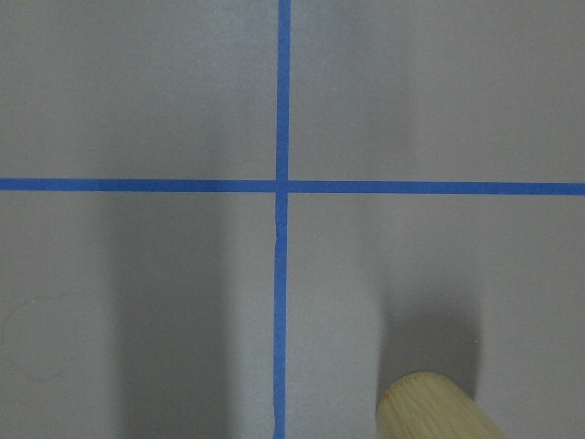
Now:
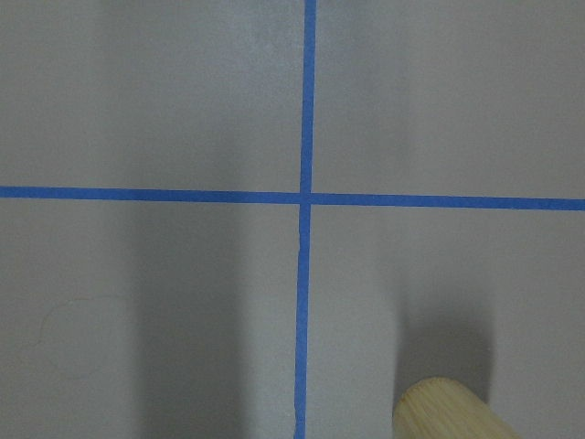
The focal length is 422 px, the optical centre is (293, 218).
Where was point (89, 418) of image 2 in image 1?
[57, 420]
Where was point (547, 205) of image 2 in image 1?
[539, 190]
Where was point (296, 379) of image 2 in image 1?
[275, 376]
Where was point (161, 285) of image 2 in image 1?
[130, 281]
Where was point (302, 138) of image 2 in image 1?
[277, 121]
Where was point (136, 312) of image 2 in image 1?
[104, 309]
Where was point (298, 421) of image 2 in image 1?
[277, 419]
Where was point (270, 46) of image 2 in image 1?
[241, 21]
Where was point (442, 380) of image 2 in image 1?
[428, 376]
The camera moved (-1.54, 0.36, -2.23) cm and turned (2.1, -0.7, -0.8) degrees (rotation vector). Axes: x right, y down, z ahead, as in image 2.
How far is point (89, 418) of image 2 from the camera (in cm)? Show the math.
In image 1: (57, 420)
Lens distortion: small
With the camera's turn undone = (57, 420) rotated by (-2.1, 0.7, 0.8) degrees = (57, 435)
Parallax in x = 57 − 89 = -32 px
Pixels from centre = 57 − 293 = -236 px
Depth = (focal length × move right − pixels from centre × move ahead) / parallax = (422 × (-1.54) − (-236) × (-2.23)) / (-32) = (-649.88 − 526.28) / (-32) = -1176.16 / (-32) = 36.8 cm
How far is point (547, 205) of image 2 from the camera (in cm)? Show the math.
In image 1: (539, 190)
Lens distortion: small
With the camera's turn undone = (539, 190) rotated by (-2.1, 0.7, 0.8) degrees = (546, 209)
Parallax in y = 209 − 205 = 4 px, too small to triangulate
Depth ≈ 37.1 cm
